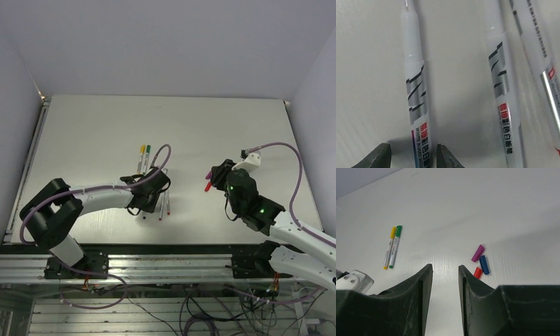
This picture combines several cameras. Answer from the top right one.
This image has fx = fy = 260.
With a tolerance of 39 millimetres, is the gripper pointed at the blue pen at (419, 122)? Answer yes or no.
yes
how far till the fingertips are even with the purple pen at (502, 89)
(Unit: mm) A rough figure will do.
11
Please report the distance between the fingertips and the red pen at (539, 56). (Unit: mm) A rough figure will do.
76
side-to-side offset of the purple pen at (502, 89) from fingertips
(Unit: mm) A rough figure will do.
right 37
